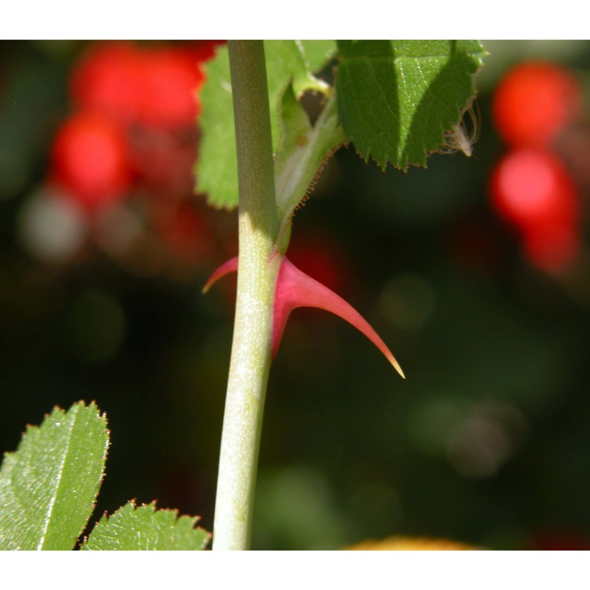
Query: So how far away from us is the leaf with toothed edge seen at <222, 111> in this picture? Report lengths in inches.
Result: 4.3
